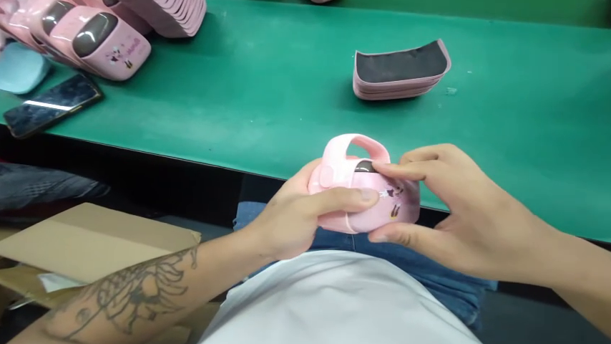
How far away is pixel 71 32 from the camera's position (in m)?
0.29

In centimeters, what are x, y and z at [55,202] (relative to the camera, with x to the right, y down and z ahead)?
(-78.2, 12.9, 67.9)

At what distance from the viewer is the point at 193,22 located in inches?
14.33

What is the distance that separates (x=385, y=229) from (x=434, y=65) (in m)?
0.27

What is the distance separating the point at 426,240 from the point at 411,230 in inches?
0.51

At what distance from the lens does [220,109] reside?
0.35 metres

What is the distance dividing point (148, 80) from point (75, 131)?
165mm

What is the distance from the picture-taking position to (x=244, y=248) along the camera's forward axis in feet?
0.58

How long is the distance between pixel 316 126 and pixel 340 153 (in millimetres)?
154

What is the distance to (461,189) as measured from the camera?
0.15m

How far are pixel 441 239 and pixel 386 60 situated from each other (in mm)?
284

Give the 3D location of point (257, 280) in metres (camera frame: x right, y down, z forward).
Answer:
(-0.074, 0.224, 0.342)

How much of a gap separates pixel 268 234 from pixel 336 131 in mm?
224

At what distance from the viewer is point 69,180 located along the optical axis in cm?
66.6

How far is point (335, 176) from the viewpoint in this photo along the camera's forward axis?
0.18 metres

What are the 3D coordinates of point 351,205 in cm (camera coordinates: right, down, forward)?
(3.3, 3.2, 16.0)

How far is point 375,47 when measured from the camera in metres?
0.35

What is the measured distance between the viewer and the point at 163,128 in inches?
13.91
